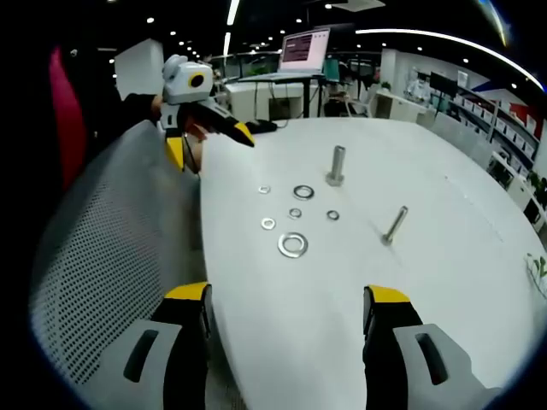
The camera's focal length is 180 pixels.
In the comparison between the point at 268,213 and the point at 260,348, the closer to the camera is the point at 260,348.
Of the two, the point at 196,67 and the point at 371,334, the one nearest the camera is the point at 371,334.
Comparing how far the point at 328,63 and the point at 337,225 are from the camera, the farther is the point at 328,63.
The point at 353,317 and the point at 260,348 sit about 9.4 cm from each other.
